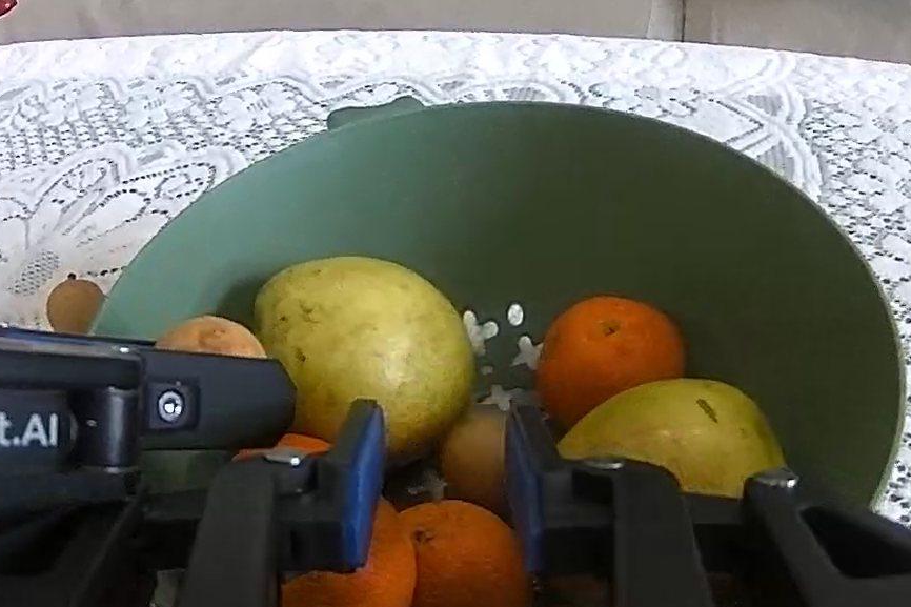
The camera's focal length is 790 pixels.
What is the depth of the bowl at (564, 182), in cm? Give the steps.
Actual size ≈ 9.7 cm
Edges: (497, 381), (560, 104)
Size in pixels = √((560 - 497)² + (381 - 104)²) = 284 px
Depth = focal length · actual size / size in pixels = 790 · 9.7 / 284 = 27.0 cm
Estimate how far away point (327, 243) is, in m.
0.254
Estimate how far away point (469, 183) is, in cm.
26.1
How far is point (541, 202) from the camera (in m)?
0.259
